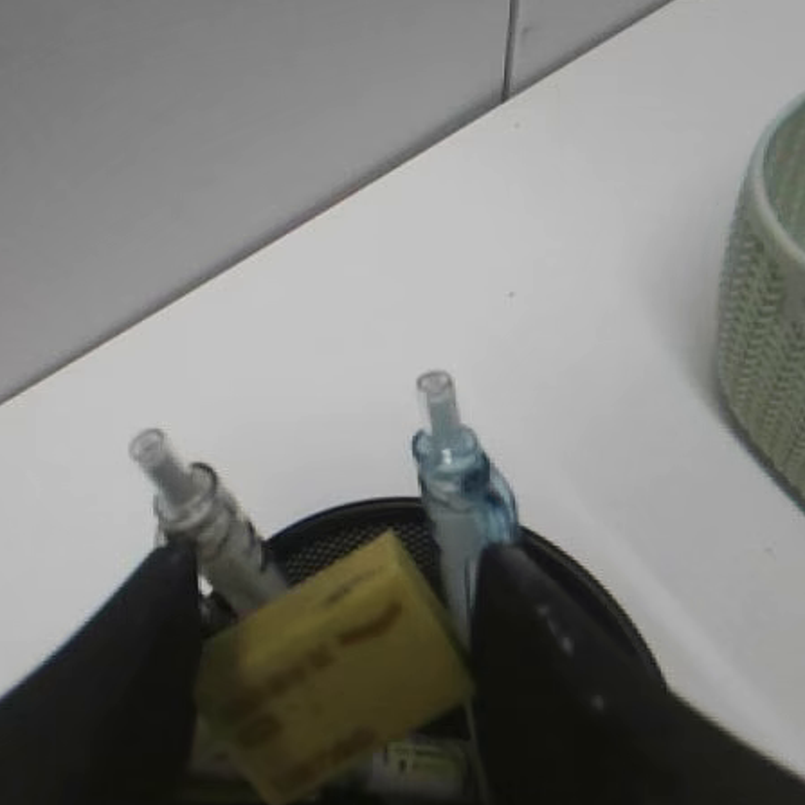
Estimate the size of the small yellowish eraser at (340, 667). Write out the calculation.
Physical size ≈ 3.3 cm
Edge pixels: (220, 739), (441, 607)
Size in pixels = √((441 − 220)² + (739 − 607)²) = 257 px
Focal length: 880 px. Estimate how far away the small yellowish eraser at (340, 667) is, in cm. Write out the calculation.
Depth = focal length × physical size / size in pixels = 880 × 3.3 / 257 = 11.3 cm
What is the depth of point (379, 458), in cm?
26.9
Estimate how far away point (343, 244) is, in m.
0.312
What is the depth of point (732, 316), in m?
0.221
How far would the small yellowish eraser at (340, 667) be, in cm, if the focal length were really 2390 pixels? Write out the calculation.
Depth = focal length × physical size / size in pixels = 2390 × 3.3 / 257 = 30.7 cm
